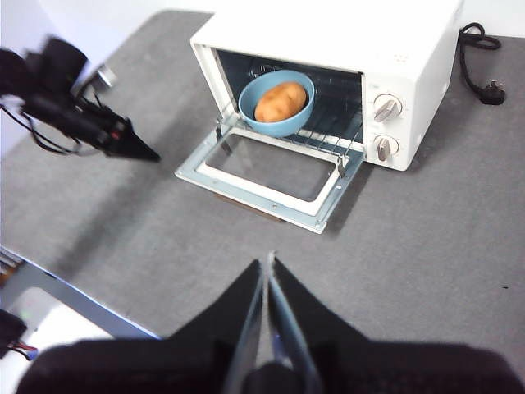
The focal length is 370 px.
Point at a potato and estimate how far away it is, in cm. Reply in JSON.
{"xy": [285, 98], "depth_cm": 56.7}
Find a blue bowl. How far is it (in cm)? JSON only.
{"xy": [285, 127], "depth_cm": 56.2}
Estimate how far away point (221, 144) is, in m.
0.732
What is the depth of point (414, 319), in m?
0.474
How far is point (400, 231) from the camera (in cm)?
54.7
